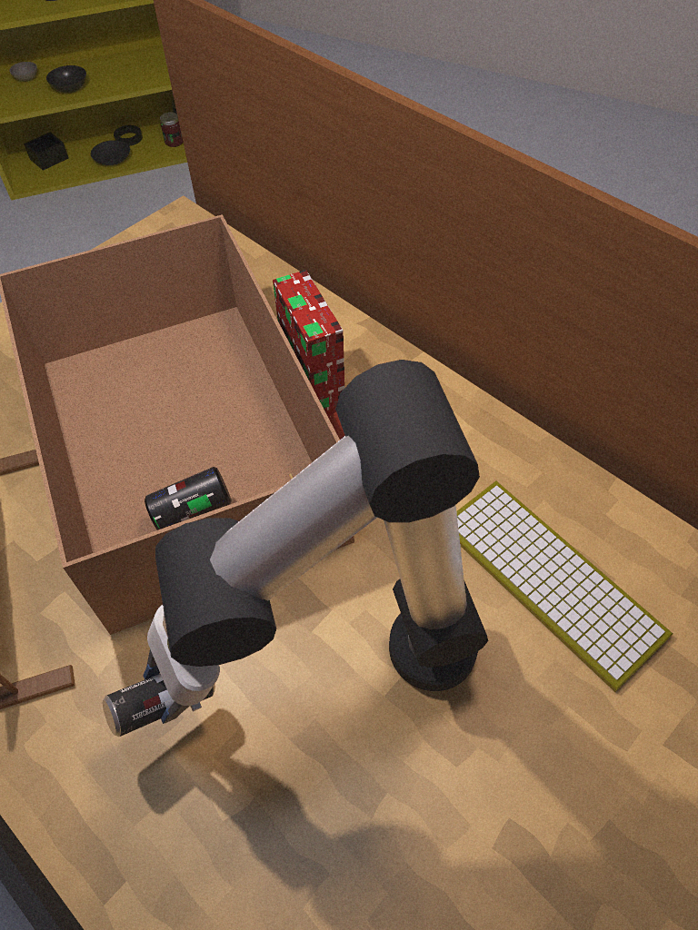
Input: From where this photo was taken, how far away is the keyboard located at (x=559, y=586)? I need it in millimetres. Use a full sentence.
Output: The estimated depth of the keyboard located at (x=559, y=586) from the camera is 1158 mm.
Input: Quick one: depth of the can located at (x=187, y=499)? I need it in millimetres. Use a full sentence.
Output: In camera coordinates, the can located at (x=187, y=499) has a depth of 1169 mm.
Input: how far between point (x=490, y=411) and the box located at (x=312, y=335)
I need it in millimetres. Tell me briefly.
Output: Straight-line distance, point (x=490, y=411) to the box located at (x=312, y=335): 382 mm.
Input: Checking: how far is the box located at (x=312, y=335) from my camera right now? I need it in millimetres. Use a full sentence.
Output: The box located at (x=312, y=335) has a depth from the camera of 1189 mm.
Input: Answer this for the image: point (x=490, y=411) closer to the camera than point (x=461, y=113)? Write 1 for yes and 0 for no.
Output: 1
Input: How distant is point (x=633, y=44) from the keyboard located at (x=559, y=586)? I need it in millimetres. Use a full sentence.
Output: The actual distance between the keyboard located at (x=559, y=586) and point (x=633, y=44) is close to 2717 mm.
